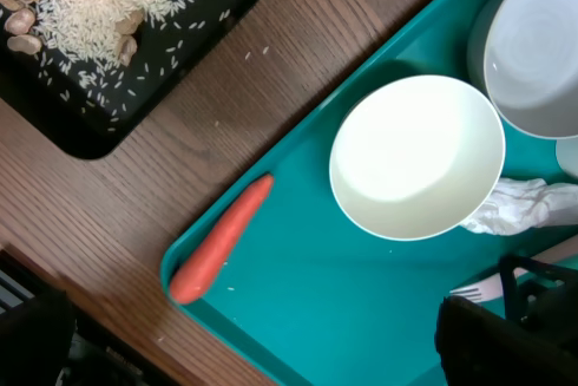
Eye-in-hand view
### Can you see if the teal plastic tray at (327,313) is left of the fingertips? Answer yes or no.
no

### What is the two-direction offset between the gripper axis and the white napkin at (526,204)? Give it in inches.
Aligning the claw with the white napkin at (526,204) in the tool frame takes 8.6 inches right and 3.4 inches down.

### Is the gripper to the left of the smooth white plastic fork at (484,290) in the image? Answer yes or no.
yes

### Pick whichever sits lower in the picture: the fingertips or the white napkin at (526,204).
The fingertips are lower in the picture.

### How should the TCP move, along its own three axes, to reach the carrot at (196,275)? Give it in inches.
The TCP reaches the carrot at (196,275) after a tool-frame translation of 1.9 inches left, 5.6 inches down and 6.9 inches forward.

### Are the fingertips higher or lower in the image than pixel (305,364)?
The fingertips are higher in the image.

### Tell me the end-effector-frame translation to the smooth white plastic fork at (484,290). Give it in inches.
Shift 8.3 inches right, 7.0 inches down and 7.7 inches forward.

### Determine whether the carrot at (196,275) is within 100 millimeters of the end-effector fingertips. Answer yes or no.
no

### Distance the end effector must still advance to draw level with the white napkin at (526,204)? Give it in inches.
Around 7.7 inches to go.

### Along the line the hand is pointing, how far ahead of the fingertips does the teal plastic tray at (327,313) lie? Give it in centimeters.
It's 19.9 centimeters.

